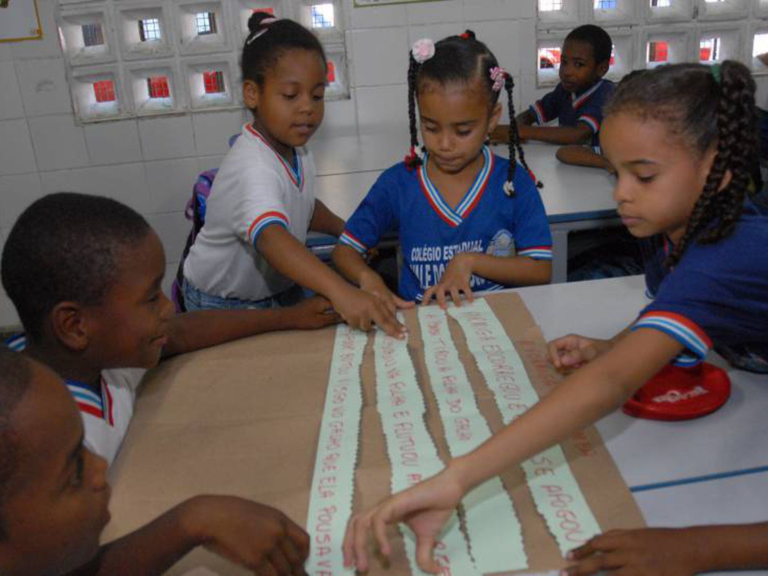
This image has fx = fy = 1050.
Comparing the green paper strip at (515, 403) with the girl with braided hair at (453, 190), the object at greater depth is the girl with braided hair.
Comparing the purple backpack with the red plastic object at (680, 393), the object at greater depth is the purple backpack.
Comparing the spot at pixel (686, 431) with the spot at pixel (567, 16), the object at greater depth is the spot at pixel (567, 16).
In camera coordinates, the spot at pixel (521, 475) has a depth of 125 centimeters.
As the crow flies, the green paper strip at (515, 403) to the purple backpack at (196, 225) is 103 centimeters.
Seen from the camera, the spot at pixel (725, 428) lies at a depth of 132 centimeters.
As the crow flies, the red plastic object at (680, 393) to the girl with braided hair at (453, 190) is 70 centimeters.
